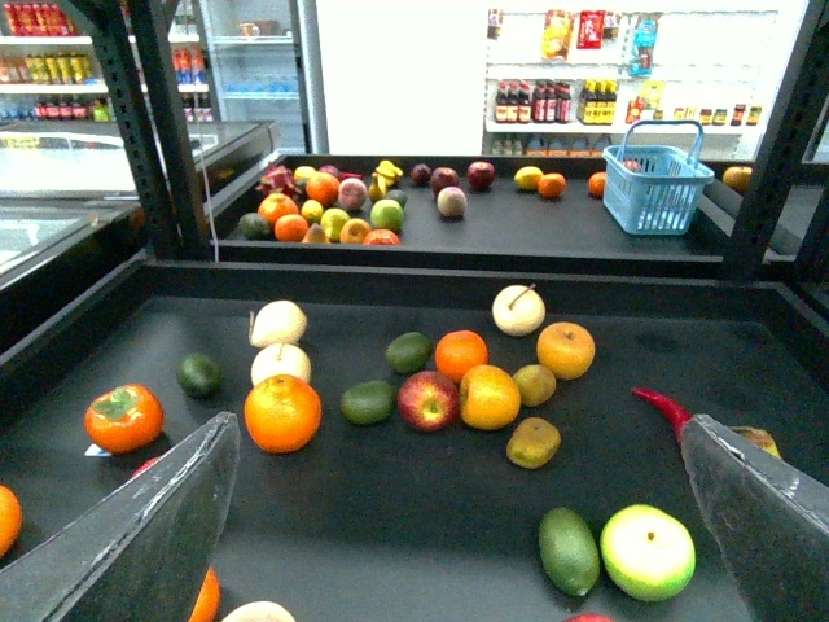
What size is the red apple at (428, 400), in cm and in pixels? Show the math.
Physical size ≈ 7.9 cm
Opposite edges: (428, 371), (428, 432)
Size in pixels = 432 - 371 = 61 px
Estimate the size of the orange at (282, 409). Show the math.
Physical size ≈ 9.5 cm
Opposite edges: (282, 375), (282, 452)
Size in pixels = 452 - 375 = 77 px
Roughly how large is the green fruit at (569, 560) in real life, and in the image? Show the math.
Physical size ≈ 7.9 cm
Opposite edges: (569, 509), (569, 594)
Size in pixels = 594 - 509 = 85 px
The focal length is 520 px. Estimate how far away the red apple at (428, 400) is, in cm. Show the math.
Distance = focal length * physical size / size in pixels = 520 * 7.9 / 61 = 67.3 cm
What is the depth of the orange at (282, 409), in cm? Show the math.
Distance = focal length * physical size / size in pixels = 520 * 9.5 / 77 = 64.2 cm
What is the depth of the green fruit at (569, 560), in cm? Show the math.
Distance = focal length * physical size / size in pixels = 520 * 7.9 / 85 = 48.3 cm
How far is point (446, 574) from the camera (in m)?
0.520
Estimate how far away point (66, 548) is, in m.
0.065
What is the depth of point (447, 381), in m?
0.685
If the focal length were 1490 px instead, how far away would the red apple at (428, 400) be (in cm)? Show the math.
Distance = focal length * physical size / size in pixels = 1490 * 7.9 / 61 = 193.0 cm
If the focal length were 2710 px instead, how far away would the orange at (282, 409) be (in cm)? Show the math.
Distance = focal length * physical size / size in pixels = 2710 * 9.5 / 77 = 334.4 cm
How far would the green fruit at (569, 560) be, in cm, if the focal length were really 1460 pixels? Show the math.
Distance = focal length * physical size / size in pixels = 1460 * 7.9 / 85 = 135.7 cm
